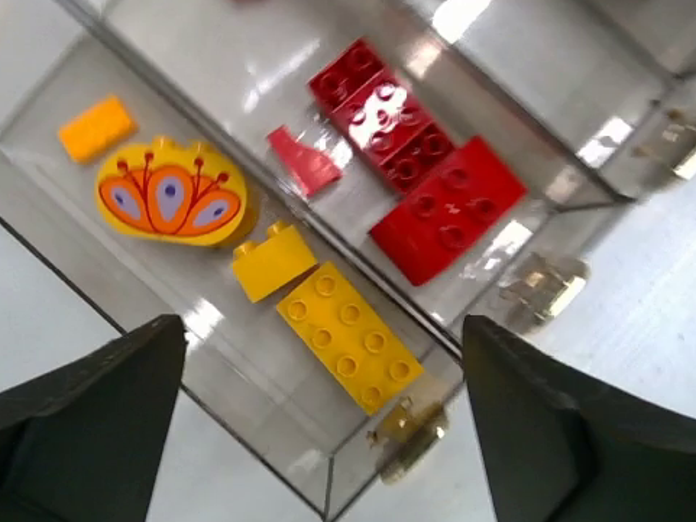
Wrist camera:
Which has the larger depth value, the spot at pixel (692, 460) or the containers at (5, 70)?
the containers at (5, 70)
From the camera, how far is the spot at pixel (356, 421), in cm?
about 26.6 centimeters
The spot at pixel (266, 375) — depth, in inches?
about 10.5 inches
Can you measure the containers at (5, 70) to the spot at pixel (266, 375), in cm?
about 17.6 centimeters
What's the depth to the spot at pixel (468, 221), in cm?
about 22.6 centimeters
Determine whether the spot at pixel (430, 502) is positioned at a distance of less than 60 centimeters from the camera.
yep
